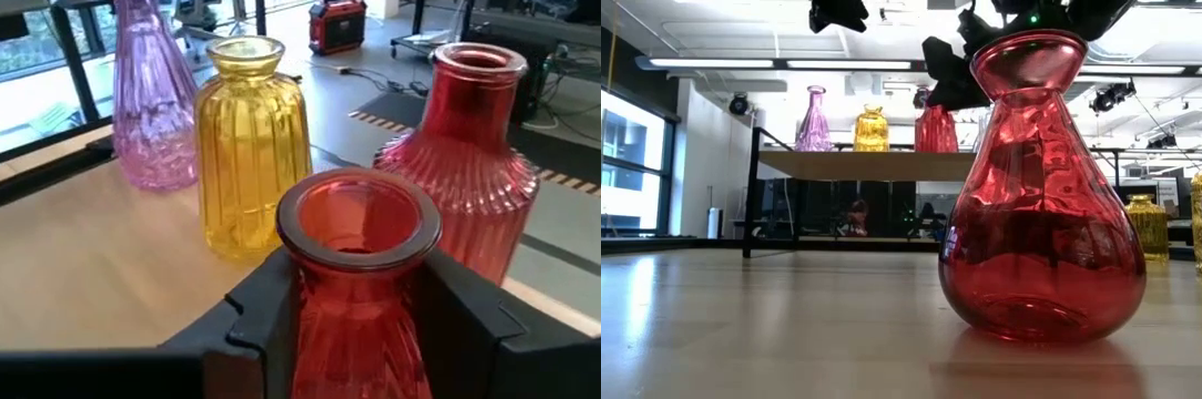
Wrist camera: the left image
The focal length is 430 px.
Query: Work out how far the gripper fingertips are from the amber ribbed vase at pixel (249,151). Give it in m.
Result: Distance is 0.102 metres.
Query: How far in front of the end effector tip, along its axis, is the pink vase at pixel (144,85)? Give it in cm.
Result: Something like 17.0 centimetres.
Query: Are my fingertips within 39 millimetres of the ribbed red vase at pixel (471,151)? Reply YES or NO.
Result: NO.
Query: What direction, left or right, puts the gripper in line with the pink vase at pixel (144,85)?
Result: Left, judging by the image.
